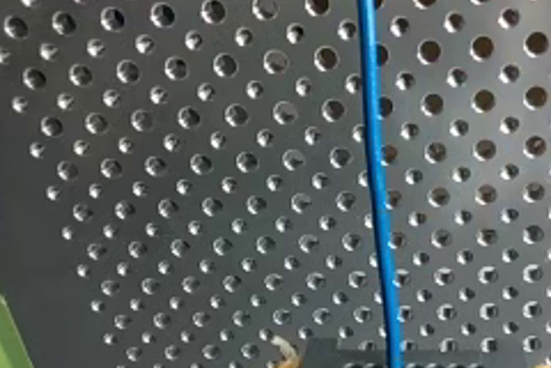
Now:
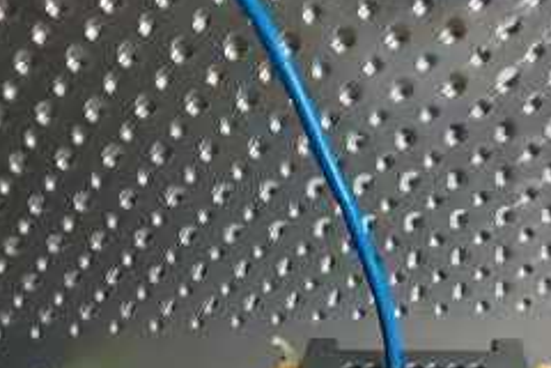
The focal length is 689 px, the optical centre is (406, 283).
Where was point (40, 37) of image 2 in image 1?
[318, 181]
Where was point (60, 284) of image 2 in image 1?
out of view
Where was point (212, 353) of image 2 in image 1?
out of view
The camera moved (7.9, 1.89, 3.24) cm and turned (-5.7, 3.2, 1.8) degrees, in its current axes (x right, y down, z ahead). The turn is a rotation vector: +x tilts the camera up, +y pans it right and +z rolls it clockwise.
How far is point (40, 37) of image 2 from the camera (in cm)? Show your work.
Same point in image 1: (318, 181)
Lens distortion: small
With the camera's turn undone = (318, 181) rotated by (5.7, -3.2, -1.8) degrees = (272, 112)
Disparity in x = 272 − 40 = 232 px
Pixels from centre = 272 − 406 = -134 px
Depth = (focal length × move right − pixels from centre × move ahead) / disparity = (689 × 7.9 − (-134) × 3.24) / 232 = (5443.1 − (-434.16)) / 232 = 5877.26 / 232 = 25.3 cm
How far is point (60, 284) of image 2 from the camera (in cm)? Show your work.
Same point in image 1: out of view, so can't triangulate
Depth by eye ≈ 32.5 cm
